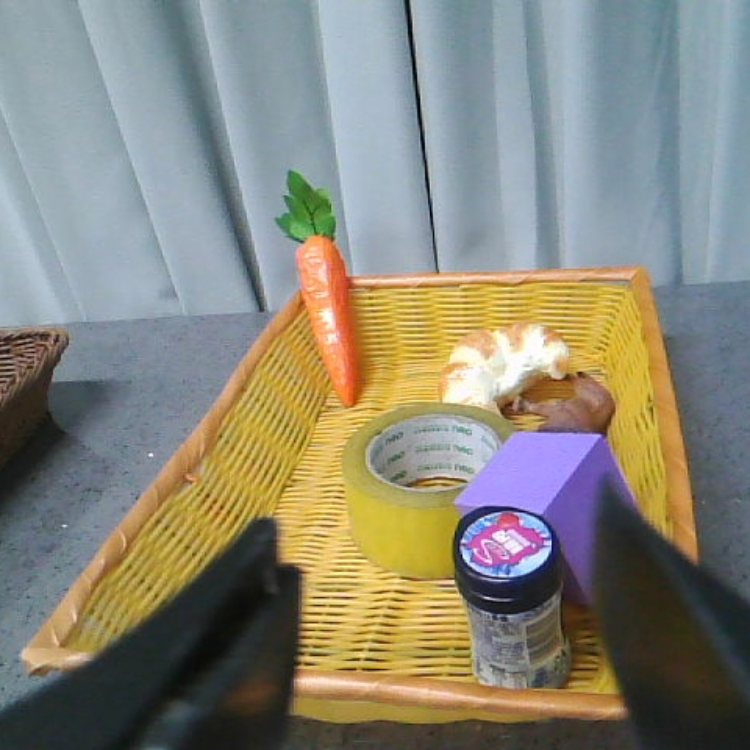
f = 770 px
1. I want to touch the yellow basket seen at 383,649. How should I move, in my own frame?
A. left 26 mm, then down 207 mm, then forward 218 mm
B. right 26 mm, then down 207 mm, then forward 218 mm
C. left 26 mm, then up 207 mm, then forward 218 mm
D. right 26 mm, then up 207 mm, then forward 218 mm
A. left 26 mm, then down 207 mm, then forward 218 mm
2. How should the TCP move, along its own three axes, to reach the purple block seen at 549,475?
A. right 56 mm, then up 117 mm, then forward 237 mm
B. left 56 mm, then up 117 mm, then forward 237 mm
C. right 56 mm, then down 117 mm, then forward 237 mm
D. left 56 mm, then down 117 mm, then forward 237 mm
C. right 56 mm, then down 117 mm, then forward 237 mm
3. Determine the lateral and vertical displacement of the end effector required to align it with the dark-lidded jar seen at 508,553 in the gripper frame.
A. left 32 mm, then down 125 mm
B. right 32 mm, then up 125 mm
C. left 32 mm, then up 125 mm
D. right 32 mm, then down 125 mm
D. right 32 mm, then down 125 mm
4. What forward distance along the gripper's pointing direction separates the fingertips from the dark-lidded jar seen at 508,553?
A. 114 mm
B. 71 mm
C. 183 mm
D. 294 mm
C. 183 mm
